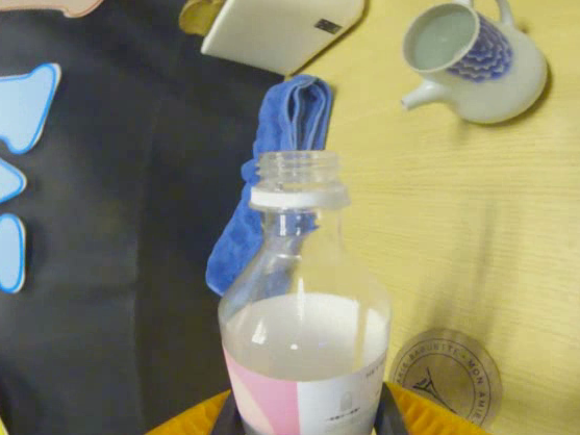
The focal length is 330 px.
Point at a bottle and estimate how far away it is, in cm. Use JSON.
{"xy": [304, 307], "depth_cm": 9.3}
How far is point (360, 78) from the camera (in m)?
0.33
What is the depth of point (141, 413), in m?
0.50
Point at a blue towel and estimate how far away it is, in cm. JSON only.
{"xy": [295, 107], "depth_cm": 35.7}
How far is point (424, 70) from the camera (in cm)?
15.0
